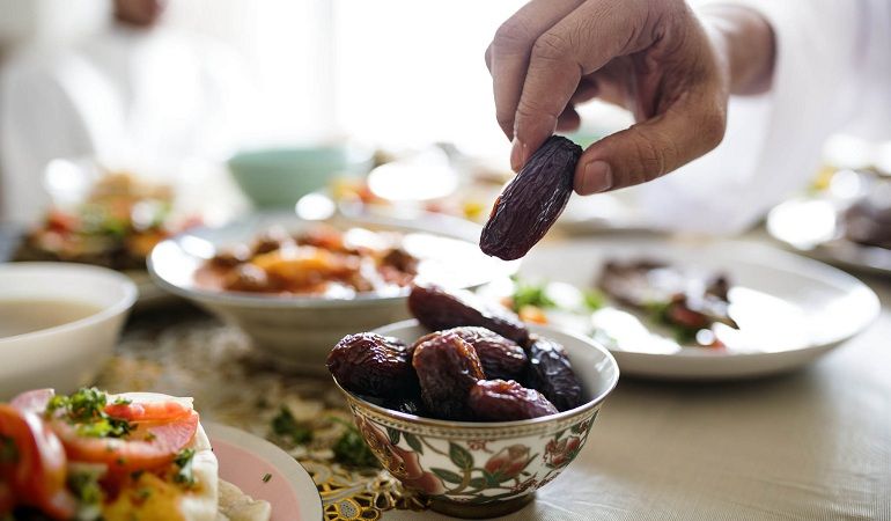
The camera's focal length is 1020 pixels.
[request] Whats the length of the pile of dates at 459,365
[reply] About 4.0 inches
[request] What's the overall length of the white ceramic plate at 322,314?
[reply] About 7.6 inches
[request] Can you tell how far the tomato slice at 132,447 is from the camera?
[reply] About 14.7 inches
